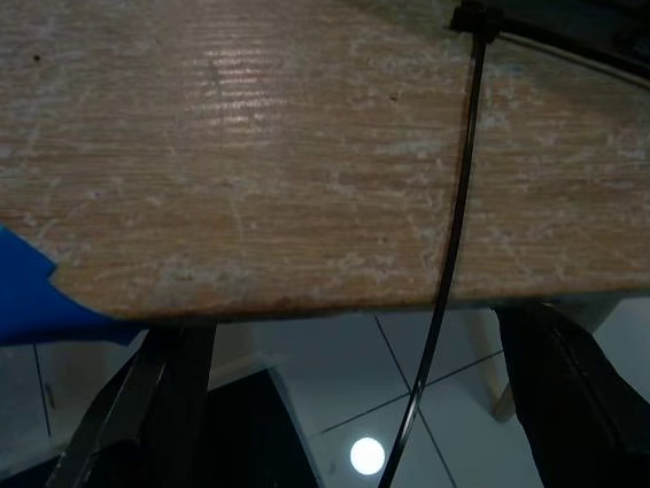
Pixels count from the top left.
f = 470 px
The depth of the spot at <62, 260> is 7.6 cm.
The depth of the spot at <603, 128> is 10.5 cm.
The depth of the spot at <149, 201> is 8.4 cm.
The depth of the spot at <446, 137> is 9.6 cm.
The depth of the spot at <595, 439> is 7.0 cm.
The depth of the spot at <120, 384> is 7.8 cm.
